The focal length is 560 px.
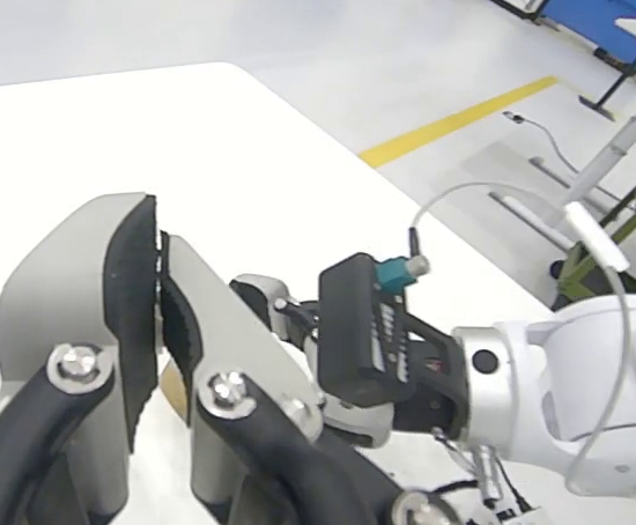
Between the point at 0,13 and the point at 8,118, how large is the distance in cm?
165.3

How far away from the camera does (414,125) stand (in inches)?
111.61

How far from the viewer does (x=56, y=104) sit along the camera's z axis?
0.554 metres

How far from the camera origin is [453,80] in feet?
12.003

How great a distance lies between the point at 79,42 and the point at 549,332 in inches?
78.82

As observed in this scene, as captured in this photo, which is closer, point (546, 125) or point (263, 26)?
point (263, 26)

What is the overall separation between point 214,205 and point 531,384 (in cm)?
35.3

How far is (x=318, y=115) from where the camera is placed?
7.913 feet

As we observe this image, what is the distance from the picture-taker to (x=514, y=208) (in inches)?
106.36

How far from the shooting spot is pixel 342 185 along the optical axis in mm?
743

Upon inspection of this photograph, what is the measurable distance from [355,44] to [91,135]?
9.759ft

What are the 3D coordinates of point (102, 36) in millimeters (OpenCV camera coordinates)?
(-812, -878, 1986)

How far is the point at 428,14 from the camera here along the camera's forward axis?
4516 millimetres

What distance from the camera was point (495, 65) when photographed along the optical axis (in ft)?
14.451

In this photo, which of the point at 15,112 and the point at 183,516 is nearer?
the point at 183,516

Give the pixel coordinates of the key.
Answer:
[172, 385]

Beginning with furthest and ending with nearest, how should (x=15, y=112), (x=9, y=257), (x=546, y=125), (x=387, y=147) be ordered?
(x=546, y=125) → (x=387, y=147) → (x=15, y=112) → (x=9, y=257)

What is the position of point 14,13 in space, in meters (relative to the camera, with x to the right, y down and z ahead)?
(-1.079, -0.914, 1.785)
